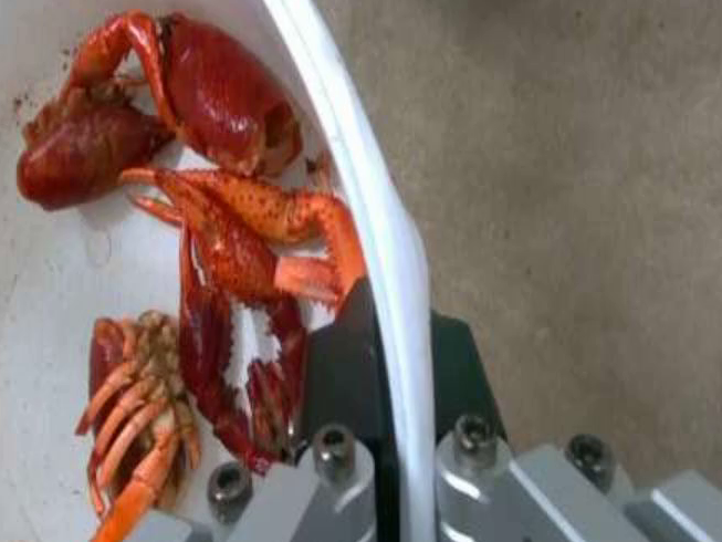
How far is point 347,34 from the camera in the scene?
83.0 cm

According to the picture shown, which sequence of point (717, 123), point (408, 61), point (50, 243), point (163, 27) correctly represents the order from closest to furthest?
point (163, 27)
point (50, 243)
point (717, 123)
point (408, 61)

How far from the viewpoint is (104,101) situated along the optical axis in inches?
6.82

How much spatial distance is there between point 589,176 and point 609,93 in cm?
8.1

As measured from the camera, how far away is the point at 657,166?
0.68 m

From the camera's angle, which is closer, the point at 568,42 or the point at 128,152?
the point at 128,152

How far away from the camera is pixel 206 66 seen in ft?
0.52

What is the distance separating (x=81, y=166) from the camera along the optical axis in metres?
0.17

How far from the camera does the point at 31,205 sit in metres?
0.20

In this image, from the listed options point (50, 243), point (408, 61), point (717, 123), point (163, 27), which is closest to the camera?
point (163, 27)

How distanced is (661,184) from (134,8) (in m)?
0.67

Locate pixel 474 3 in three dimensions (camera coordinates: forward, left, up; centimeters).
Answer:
(75.9, -15.8, 27.9)

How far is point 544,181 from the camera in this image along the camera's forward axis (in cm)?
72.7

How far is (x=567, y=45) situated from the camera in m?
0.71

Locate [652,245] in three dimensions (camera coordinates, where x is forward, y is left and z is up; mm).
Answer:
(680, -358, 24)

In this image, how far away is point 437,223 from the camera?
779 millimetres

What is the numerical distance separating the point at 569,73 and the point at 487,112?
0.11 meters

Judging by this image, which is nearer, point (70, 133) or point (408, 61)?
point (70, 133)

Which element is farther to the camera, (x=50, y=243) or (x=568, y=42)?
(x=568, y=42)

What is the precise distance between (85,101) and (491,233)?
638 millimetres

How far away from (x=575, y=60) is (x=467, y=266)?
243 mm

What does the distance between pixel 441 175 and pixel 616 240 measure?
23.4cm

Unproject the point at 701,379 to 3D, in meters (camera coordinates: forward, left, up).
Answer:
(0.662, -0.405, -0.097)
